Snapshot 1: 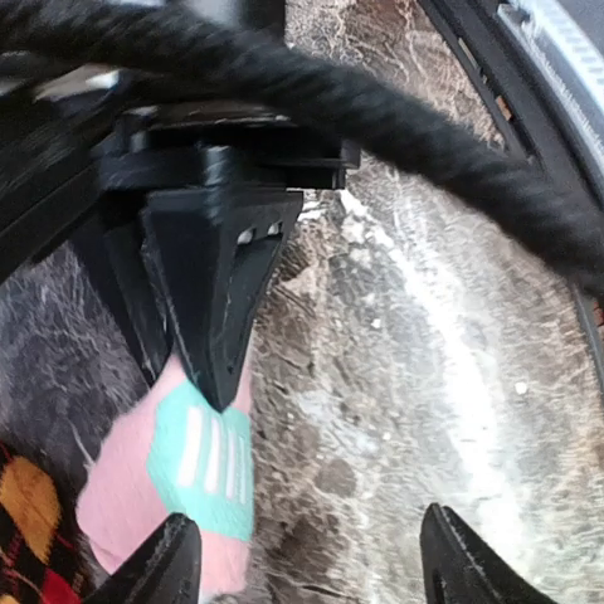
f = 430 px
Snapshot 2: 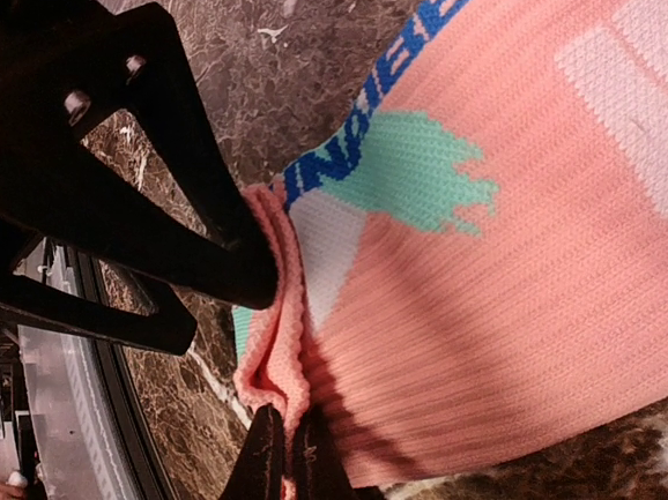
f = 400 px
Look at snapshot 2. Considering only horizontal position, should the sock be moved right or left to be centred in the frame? Left.
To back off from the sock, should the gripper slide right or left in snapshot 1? Right.
